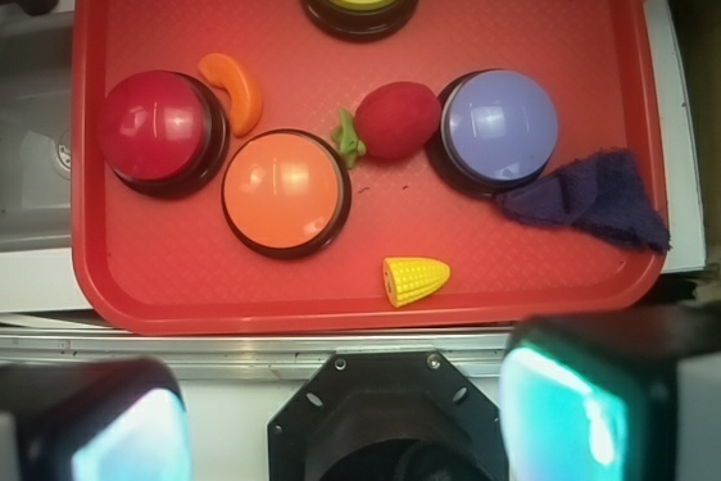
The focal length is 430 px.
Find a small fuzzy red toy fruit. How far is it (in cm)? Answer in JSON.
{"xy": [398, 121], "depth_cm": 25.5}
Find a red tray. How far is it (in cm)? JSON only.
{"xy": [345, 311], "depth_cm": 28.2}
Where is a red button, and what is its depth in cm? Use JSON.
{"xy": [157, 128], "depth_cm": 26.1}
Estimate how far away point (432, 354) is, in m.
0.269
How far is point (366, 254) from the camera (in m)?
0.290
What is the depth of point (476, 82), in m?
0.264
